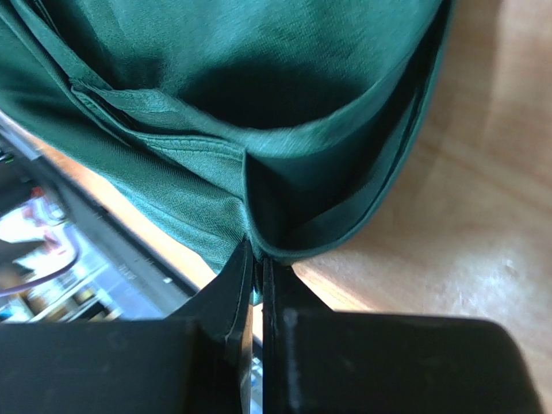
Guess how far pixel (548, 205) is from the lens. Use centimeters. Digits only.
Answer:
7.4
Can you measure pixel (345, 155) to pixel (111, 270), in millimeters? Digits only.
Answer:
499
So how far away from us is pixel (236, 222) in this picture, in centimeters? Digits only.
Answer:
14.3
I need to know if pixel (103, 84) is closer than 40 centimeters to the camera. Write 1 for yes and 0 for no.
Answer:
1
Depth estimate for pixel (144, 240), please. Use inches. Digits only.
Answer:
12.1
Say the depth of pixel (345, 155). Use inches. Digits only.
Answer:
3.7
